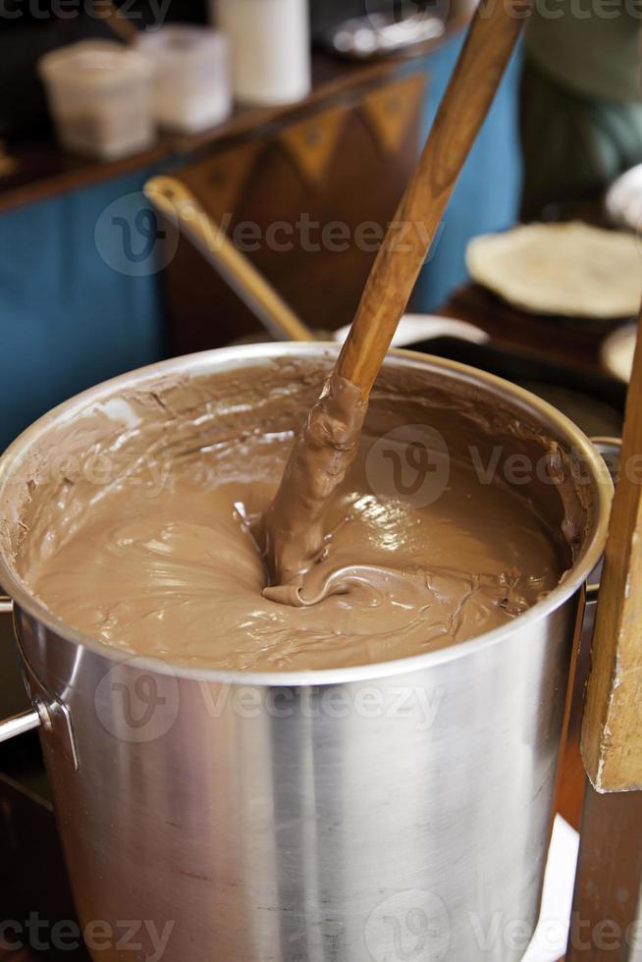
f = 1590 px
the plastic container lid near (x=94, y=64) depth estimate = 169 cm
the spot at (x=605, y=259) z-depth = 143 cm
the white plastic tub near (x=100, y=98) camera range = 166 cm
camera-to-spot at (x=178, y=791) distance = 87 cm
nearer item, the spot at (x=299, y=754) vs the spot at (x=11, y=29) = the spot at (x=299, y=754)
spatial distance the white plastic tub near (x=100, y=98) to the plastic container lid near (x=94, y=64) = 6 cm
